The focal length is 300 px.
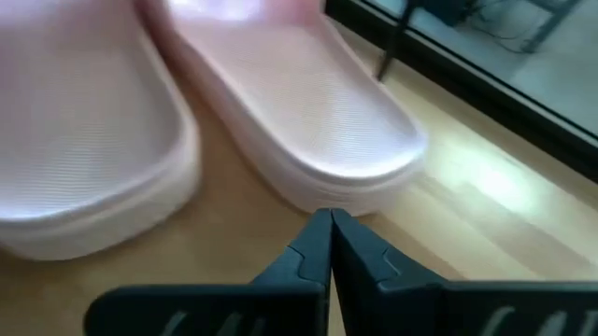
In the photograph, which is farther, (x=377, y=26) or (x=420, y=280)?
(x=377, y=26)

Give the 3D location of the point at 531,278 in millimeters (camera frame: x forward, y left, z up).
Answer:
(141, -107, -51)

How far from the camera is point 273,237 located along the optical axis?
0.422 ft

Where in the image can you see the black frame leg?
(391,47)

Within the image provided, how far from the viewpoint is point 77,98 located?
12.1cm

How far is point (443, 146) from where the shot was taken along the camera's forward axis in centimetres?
18.4

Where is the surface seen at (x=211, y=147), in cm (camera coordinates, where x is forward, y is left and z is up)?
(15.0, 4.5, 1.1)

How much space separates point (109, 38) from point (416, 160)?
151 mm

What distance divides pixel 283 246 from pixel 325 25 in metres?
0.135

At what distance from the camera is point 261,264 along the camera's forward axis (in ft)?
0.395

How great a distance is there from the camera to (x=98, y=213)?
0.310ft

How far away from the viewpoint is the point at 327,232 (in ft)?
0.270

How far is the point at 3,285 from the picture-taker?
0.100 metres

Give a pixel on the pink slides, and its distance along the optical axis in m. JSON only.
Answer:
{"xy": [308, 111], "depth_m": 0.142}

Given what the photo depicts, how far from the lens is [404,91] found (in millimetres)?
210

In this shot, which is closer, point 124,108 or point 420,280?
point 420,280

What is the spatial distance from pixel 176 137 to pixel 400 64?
18.0cm

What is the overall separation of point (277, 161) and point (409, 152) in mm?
59

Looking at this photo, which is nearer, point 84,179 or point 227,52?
point 84,179
